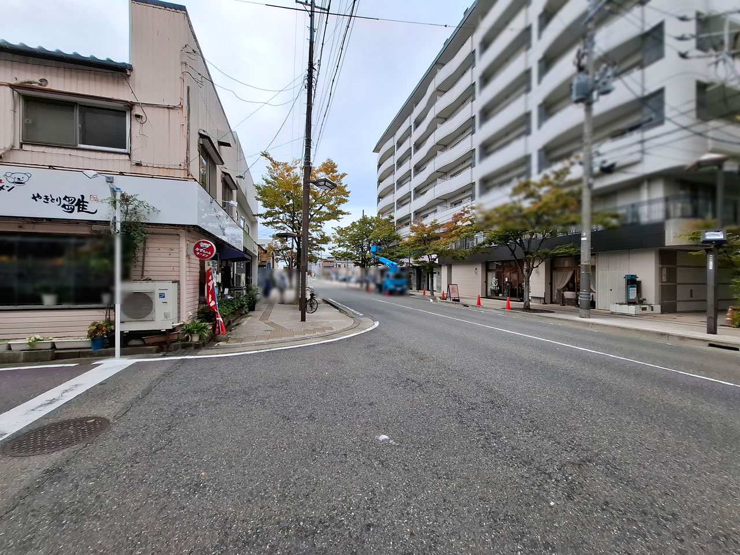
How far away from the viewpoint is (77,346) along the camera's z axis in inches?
275

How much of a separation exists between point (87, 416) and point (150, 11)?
30.7ft

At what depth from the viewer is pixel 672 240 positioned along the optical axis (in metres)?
1.06

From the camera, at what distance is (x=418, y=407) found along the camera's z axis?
13.7ft

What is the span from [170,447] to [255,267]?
2426 centimetres

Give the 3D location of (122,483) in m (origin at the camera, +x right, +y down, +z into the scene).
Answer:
(-2.06, 1.71, 2.68)

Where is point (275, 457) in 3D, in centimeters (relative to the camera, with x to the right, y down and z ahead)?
(-89, 170, 305)

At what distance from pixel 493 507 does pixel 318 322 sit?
31.9ft

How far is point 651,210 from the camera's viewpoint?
29.0 inches

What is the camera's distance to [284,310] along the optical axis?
16.7 meters

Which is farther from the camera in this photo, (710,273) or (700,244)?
(710,273)

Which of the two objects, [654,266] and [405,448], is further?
[654,266]

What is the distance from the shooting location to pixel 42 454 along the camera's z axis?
310 cm

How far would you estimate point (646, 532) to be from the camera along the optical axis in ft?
7.17

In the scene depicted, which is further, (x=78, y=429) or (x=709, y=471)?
(x=78, y=429)

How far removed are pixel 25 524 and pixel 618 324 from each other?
14.1m

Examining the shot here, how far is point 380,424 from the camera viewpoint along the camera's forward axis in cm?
372

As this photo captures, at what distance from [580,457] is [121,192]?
9.40 m

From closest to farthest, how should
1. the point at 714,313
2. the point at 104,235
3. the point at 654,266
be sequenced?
the point at 104,235 → the point at 714,313 → the point at 654,266

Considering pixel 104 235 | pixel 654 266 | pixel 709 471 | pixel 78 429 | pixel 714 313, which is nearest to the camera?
pixel 709 471

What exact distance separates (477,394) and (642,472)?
2014 millimetres

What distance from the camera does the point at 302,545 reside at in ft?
6.91

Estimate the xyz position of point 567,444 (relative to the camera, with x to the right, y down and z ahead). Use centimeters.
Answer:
(201, 170, 328)
